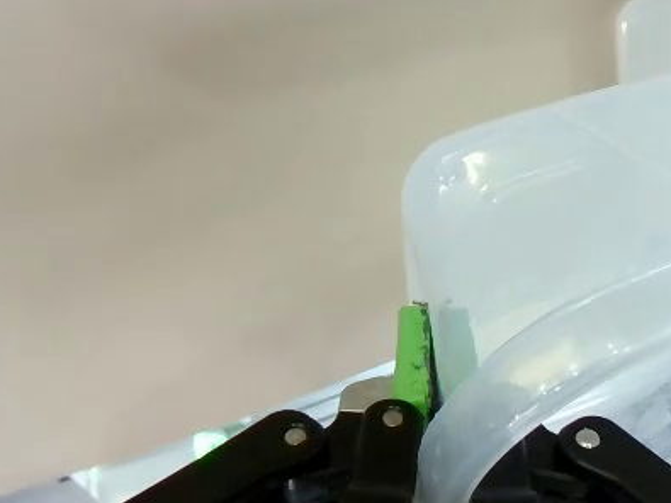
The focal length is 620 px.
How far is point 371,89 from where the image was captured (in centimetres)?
34.9

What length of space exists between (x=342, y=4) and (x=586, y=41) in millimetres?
163

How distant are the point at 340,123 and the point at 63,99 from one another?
0.533 ft

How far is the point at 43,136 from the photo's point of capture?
32.6cm

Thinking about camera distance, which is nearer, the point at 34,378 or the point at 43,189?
the point at 43,189

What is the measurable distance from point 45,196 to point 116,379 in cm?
15.7

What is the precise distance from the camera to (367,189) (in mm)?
388

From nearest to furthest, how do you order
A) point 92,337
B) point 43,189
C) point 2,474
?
point 43,189, point 92,337, point 2,474

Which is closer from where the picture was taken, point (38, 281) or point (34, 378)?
point (38, 281)

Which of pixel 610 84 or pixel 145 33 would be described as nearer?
pixel 145 33

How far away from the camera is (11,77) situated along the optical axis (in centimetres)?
30.2

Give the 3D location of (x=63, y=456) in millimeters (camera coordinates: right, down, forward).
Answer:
(-235, 177, 476)

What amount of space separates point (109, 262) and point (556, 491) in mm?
338

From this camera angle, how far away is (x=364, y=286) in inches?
17.01

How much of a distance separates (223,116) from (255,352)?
0.601 ft

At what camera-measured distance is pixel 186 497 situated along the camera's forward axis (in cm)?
9.2

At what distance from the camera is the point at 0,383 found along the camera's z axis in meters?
0.420

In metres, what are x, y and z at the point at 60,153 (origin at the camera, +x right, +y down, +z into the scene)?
(-0.162, -0.054, 0.334)

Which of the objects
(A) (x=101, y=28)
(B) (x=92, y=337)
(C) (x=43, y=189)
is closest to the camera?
(A) (x=101, y=28)

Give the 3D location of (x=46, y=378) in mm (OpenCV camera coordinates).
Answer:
(-218, 97, 424)

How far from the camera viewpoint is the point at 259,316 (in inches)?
16.89

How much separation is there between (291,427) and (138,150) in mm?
274

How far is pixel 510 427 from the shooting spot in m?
0.098
